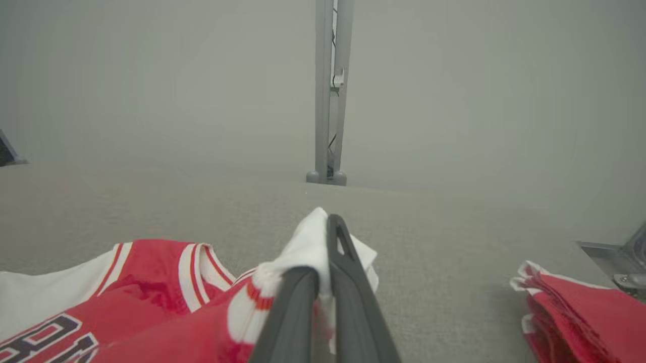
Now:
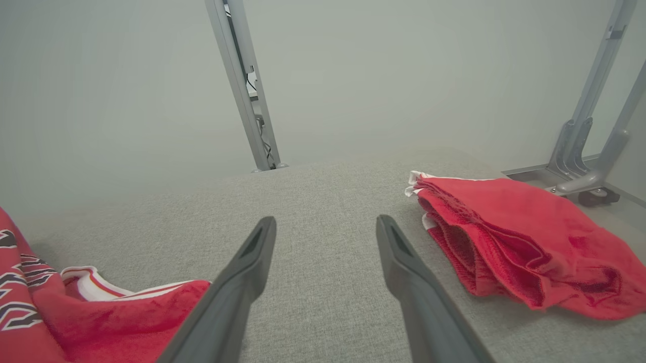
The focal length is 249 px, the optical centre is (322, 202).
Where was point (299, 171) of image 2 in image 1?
[371, 200]
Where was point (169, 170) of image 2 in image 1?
[231, 150]
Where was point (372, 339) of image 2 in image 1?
out of view
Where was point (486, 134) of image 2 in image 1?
[567, 198]
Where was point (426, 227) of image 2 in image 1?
[525, 329]
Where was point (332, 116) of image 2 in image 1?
[407, 138]
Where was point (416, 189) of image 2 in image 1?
[530, 287]
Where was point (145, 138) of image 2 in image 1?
[218, 114]
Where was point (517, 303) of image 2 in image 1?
out of view
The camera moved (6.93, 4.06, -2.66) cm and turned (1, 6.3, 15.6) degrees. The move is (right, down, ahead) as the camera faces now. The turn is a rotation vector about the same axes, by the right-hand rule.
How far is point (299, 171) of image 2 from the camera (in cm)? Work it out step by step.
Same point in image 1: (371, 200)
Lens distortion: small
Without the rotation = (371, 200) rotated by (-1, -6.3, -15.6) degrees = (342, 195)
Parallax in x = 342 - 299 = 43 px
Pixels from centre = 342 - 322 = 20 px
Depth = (focal length × move right - pixels from centre × move ahead) / parallax = (249 × 6.93 - 20 × (-2.66)) / 43 = (1725.57 - (-53.2)) / 43 = 1778.77 / 43 = 41.4 cm
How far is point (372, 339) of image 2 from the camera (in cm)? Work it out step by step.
Same point in image 1: out of view, so can't triangulate
Depth by eye ≈ 17.3 cm
